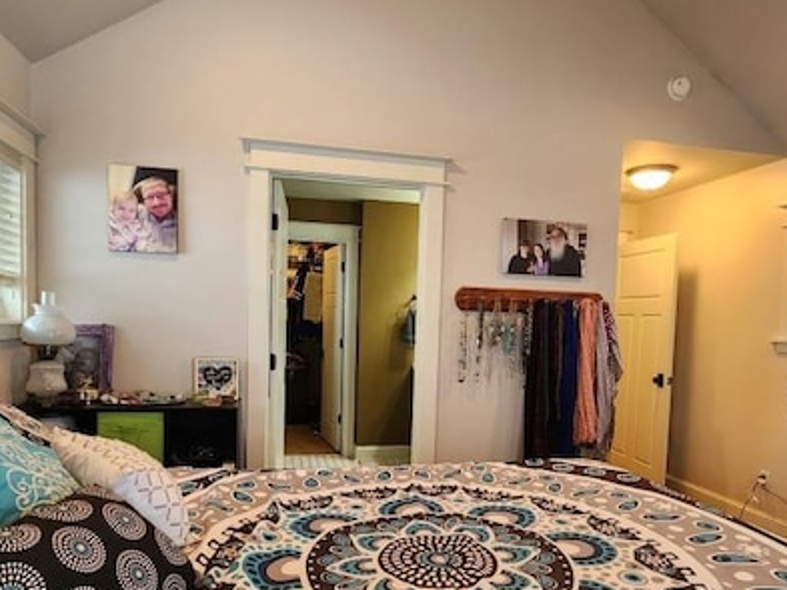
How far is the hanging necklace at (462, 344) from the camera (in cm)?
306.4
